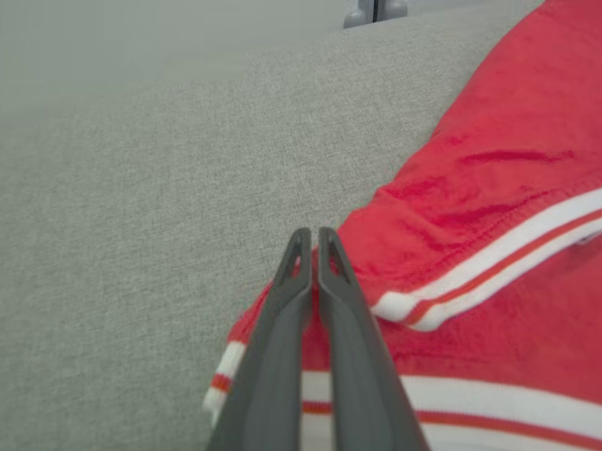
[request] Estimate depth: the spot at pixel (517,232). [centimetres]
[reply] Seen from the camera, the spot at pixel (517,232) lies at a depth of 10.9 cm.
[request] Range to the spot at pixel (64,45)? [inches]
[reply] The spot at pixel (64,45) has a depth from the camera of 17.6 in.
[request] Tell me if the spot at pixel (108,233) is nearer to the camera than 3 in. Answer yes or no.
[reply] no
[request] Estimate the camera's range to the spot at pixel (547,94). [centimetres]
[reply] From where the picture was taken, the spot at pixel (547,94) is about 13.7 cm away.
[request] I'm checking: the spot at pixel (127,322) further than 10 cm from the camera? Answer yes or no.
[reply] yes
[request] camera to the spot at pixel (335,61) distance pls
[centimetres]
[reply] Relative to the camera, the spot at pixel (335,61) sits at a depth of 20.5 cm.
